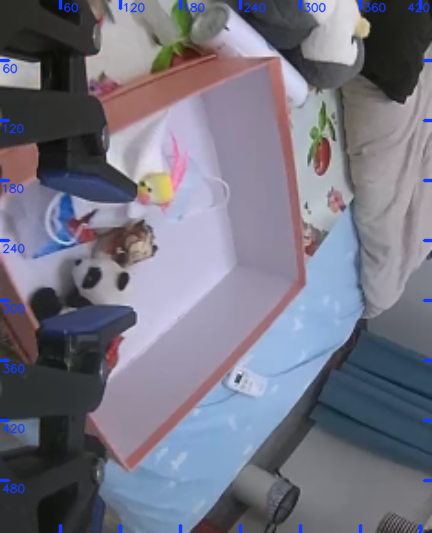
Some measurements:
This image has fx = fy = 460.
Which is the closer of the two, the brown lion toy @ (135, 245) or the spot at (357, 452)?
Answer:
brown lion toy @ (135, 245)
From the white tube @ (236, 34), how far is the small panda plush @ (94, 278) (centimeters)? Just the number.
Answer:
31
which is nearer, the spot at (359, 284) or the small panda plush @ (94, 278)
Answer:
small panda plush @ (94, 278)
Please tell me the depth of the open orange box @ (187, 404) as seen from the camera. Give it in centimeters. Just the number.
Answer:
49
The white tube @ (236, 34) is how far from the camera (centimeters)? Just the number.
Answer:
48
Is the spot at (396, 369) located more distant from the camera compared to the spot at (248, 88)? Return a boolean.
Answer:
True
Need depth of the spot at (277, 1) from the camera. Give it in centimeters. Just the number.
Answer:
46
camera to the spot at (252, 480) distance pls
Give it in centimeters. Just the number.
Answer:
211
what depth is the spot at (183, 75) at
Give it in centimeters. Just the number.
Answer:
43
